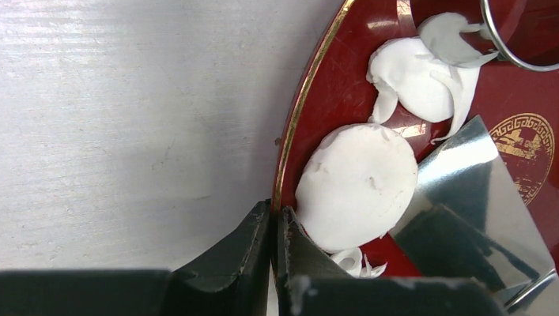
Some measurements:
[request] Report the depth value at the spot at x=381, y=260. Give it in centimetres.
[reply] 18.2
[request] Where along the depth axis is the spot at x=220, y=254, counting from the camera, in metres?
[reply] 0.088
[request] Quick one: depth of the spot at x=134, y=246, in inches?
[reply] 5.6
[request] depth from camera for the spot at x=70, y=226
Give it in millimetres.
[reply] 132
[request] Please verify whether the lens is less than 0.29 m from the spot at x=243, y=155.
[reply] yes
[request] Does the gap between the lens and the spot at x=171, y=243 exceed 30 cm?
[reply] no
